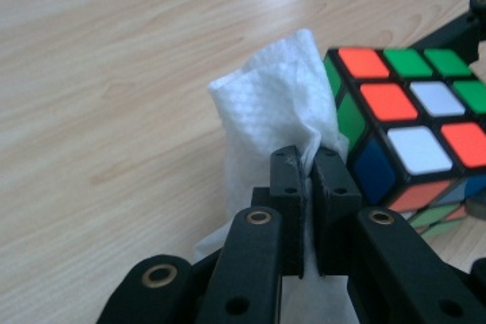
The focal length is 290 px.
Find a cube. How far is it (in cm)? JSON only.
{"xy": [440, 142], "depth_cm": 8.1}
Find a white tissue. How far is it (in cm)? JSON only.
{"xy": [274, 101], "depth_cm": 9.1}
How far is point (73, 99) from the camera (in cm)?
18.2
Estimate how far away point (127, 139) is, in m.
0.169
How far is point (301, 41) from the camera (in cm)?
9.3
